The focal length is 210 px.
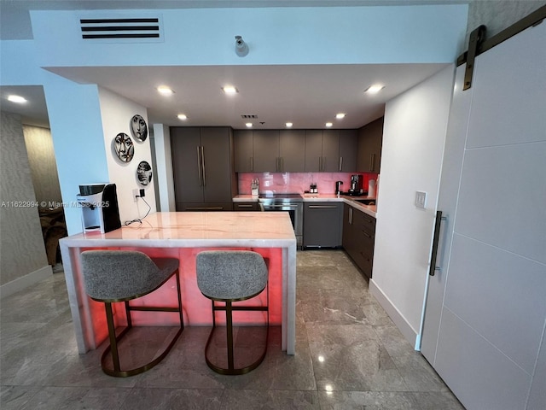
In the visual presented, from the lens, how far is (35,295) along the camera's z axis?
2.42 metres

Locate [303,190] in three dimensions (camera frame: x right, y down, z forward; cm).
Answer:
(62, -29, 426)

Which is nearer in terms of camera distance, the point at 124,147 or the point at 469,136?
the point at 469,136

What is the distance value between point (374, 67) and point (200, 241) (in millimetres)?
1688

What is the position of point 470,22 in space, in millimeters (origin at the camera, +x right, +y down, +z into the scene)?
(1233, -1137, 1298)

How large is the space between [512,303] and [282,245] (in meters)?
1.18

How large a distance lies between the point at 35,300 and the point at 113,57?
276 cm

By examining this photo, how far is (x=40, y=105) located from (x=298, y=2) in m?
2.79

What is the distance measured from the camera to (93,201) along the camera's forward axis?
158 cm

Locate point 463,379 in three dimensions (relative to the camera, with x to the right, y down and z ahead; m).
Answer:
(1.16, 1.06, 1.27)

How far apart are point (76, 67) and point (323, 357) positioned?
2.74 m

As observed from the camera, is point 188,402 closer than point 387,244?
Yes

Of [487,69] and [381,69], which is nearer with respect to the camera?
[487,69]

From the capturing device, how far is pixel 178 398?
4.34ft

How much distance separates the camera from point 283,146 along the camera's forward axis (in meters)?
3.79

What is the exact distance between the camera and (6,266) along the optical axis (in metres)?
2.43

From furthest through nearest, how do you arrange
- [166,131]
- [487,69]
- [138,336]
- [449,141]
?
1. [166,131]
2. [138,336]
3. [449,141]
4. [487,69]

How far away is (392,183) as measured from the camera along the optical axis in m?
2.04

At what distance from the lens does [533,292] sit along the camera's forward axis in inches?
36.1

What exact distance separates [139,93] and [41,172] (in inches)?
106

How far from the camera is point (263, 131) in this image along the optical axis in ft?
12.3

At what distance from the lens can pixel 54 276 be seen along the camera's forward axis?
9.36 feet

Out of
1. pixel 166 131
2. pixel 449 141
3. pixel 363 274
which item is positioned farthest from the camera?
pixel 166 131
